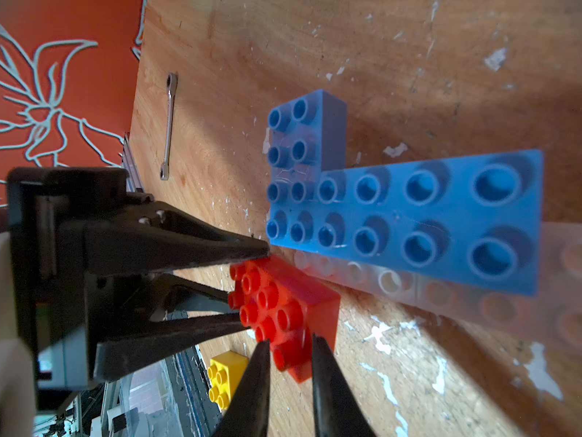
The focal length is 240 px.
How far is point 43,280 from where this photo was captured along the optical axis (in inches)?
3.98

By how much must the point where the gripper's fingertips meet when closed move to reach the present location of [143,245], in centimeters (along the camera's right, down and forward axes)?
(-6.5, -3.8, 1.1)

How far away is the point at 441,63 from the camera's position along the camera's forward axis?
106mm

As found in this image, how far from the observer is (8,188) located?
9.3 centimetres

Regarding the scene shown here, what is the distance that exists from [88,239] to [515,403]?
17.2 cm

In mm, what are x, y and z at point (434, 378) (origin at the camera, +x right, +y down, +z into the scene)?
(63, 65, 108)

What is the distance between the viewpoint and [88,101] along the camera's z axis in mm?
503

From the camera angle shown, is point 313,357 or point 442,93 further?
point 442,93

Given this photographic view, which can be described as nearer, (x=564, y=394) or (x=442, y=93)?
(x=564, y=394)

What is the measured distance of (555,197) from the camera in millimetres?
81

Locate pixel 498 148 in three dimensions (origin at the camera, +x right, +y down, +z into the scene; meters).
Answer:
(0.079, -0.025, 0.092)

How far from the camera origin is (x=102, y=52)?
1.538ft

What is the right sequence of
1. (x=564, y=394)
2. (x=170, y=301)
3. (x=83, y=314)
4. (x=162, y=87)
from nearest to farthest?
(x=564, y=394), (x=83, y=314), (x=170, y=301), (x=162, y=87)

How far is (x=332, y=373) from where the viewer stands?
0.075m

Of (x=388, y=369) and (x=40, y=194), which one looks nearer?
(x=40, y=194)

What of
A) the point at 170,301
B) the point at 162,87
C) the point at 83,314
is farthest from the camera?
the point at 162,87

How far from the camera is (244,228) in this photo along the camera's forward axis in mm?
219

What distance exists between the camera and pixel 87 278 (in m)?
0.103

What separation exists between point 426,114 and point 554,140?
4.4 centimetres

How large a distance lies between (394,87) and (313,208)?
0.242 feet

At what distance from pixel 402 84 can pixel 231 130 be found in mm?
166

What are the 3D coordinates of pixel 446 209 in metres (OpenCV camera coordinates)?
(0.042, -0.002, 0.066)

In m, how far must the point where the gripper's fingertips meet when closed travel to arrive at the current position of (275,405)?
0.121

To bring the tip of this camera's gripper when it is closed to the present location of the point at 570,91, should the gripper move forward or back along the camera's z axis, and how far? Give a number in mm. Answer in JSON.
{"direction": "back", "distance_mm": 17}

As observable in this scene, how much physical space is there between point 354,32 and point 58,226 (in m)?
0.171

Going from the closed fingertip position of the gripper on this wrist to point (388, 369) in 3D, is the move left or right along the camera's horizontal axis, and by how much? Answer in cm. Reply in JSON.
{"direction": "right", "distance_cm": 4.8}

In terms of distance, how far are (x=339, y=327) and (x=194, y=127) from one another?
0.906ft
